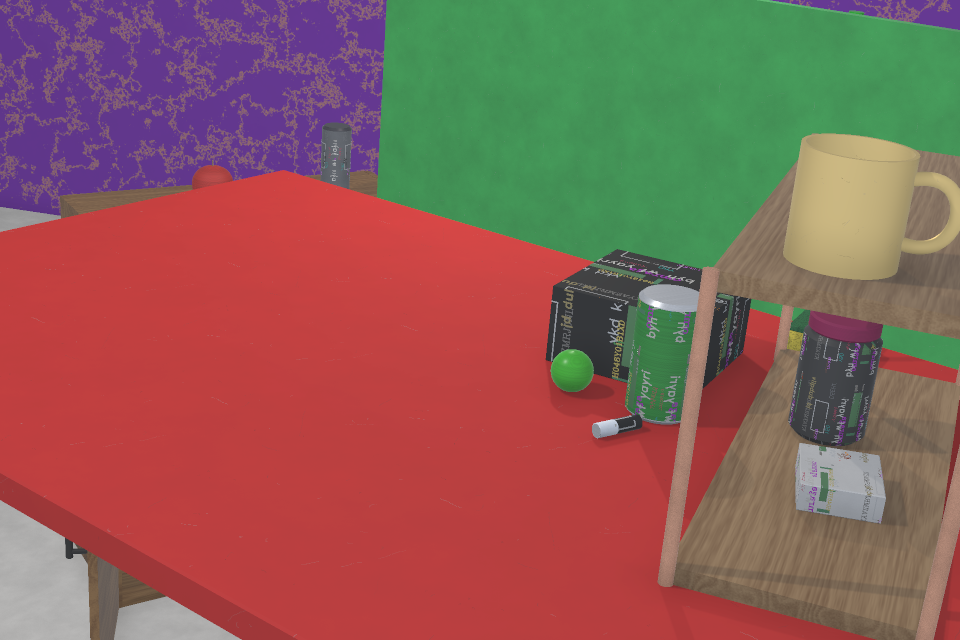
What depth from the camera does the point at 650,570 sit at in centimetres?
102.5

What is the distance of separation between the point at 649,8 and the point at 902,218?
3.294ft

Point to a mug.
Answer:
(859, 206)

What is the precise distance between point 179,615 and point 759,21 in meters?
1.415

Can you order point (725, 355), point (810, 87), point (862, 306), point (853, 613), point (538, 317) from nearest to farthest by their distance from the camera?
point (862, 306), point (853, 613), point (725, 355), point (538, 317), point (810, 87)

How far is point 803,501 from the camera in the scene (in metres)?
1.099

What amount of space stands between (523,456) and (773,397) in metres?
0.287

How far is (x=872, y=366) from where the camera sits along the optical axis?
1.199 metres

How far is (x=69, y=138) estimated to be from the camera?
4.334 metres

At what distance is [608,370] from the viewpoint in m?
1.370

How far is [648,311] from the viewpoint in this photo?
124.4 centimetres

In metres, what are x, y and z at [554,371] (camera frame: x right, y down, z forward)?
(0.074, 0.051, 1.317)

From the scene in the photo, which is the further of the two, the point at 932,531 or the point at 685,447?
the point at 932,531

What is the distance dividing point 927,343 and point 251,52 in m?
2.825

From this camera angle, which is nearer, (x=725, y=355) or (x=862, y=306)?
(x=862, y=306)

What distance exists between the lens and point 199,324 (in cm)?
142.4

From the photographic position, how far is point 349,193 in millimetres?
1942

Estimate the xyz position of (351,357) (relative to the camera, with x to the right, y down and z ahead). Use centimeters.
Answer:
(-13.2, 3.9, 137.2)

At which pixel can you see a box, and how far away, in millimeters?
(839, 483), 1099 millimeters
